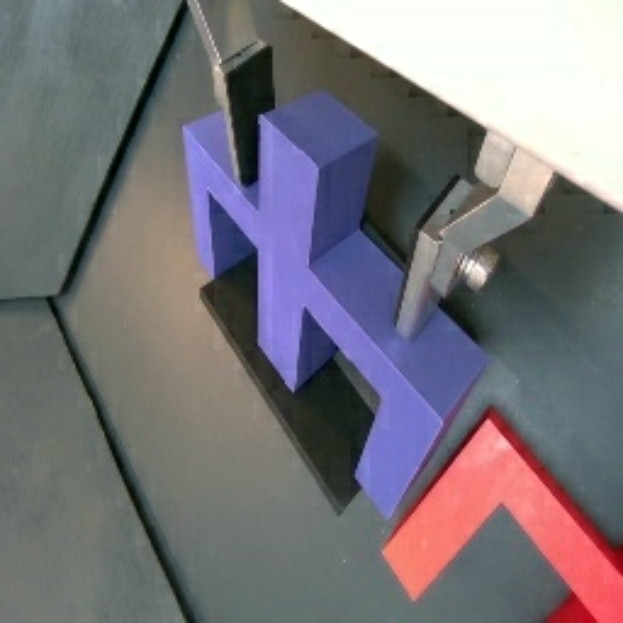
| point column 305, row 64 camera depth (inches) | 9.3 |
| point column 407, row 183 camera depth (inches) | 8.0 |
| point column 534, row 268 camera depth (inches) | 6.9 |
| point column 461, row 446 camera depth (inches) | 6.9 |
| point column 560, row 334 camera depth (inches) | 6.7 |
